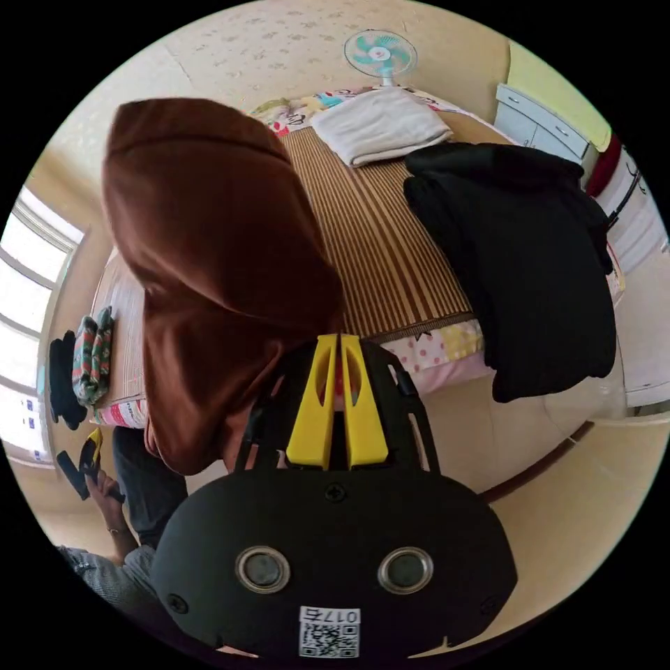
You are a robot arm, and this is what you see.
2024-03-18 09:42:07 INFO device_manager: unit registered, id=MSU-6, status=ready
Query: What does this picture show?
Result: A fisheye view from a gripper with yellow fingers shows a bedroom with folded fabric and clothing on a bed, a fan behind it, and a person partly visible at the left.
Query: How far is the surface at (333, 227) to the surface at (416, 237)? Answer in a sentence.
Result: distance from the surface at (333, 227) to the surface at (416, 237) is roughly 12.0 centimeters
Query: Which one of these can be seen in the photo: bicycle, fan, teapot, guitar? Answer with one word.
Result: Fan
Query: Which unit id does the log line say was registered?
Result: MSU-6
